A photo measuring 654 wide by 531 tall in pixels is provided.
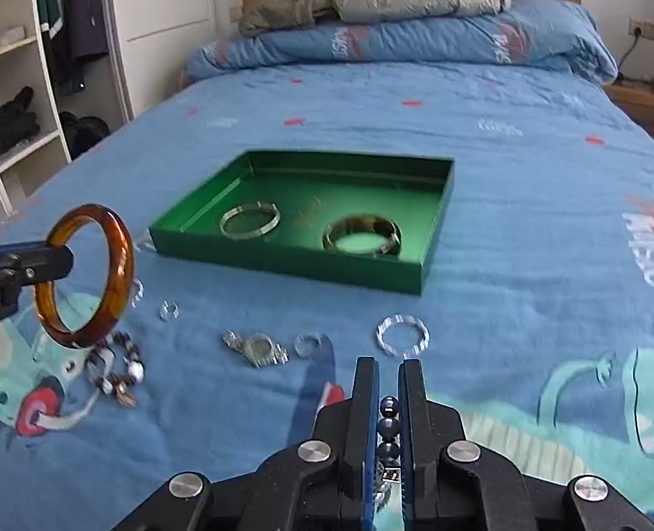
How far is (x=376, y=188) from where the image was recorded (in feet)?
1.641

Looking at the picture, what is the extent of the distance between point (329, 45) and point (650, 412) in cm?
139.3

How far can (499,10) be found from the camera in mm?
1134

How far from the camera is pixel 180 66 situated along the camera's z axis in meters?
1.728

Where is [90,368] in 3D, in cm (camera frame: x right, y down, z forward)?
(-22.1, 9.3, 32.9)

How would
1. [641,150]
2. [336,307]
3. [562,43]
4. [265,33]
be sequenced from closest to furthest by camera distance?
[336,307] < [641,150] < [562,43] < [265,33]

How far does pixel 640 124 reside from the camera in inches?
46.46

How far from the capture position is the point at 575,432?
21.5cm

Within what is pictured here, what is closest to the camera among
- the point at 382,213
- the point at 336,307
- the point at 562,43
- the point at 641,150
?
the point at 336,307

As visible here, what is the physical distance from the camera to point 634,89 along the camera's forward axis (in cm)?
118.4

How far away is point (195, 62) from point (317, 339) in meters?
1.485

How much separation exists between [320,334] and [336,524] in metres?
0.255

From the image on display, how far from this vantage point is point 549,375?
24.8 centimetres

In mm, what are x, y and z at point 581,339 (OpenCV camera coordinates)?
(193, 58, 270)

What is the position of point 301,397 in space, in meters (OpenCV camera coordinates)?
(-0.019, 0.091, 0.277)

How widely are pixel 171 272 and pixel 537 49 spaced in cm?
128.9

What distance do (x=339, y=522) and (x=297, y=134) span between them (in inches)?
27.52

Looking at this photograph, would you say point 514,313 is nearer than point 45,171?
Yes

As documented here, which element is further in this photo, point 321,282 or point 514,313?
point 321,282

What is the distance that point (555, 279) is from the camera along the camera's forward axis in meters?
0.330

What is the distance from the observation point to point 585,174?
0.494m

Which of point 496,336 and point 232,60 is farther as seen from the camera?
point 232,60

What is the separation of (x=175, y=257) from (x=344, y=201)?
0.204 meters
